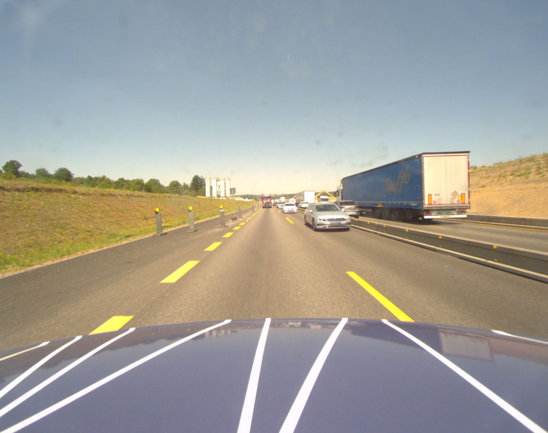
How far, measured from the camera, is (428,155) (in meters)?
11.9

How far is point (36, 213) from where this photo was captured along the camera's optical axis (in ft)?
36.7

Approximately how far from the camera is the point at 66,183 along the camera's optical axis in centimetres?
1465

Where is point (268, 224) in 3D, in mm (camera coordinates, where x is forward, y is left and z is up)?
(17116, 488, -569)

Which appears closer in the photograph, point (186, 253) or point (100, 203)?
point (186, 253)

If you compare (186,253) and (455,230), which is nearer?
(186,253)

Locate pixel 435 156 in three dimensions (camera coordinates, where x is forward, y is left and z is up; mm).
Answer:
(11736, -8266, 3091)

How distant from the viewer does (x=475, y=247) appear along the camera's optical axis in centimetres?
759

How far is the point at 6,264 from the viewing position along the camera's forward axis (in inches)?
285

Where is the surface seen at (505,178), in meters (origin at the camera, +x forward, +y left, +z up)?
(45.81, -45.83, 7.52)

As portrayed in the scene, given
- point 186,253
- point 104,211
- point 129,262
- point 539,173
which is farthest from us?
point 539,173

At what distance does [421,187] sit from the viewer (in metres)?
12.7

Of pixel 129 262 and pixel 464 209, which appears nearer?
pixel 129 262

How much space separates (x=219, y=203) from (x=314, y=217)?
44.6 metres

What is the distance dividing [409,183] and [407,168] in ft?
3.16

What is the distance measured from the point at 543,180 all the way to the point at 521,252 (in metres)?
43.7

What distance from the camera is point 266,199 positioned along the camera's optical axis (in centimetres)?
5971

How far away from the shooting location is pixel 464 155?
465 inches

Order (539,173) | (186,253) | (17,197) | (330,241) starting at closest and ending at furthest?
(186,253) → (330,241) → (17,197) → (539,173)

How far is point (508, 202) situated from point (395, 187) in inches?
1327

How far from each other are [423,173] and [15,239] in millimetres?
19202

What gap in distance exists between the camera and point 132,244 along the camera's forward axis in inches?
416

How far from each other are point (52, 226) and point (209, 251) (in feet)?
29.9
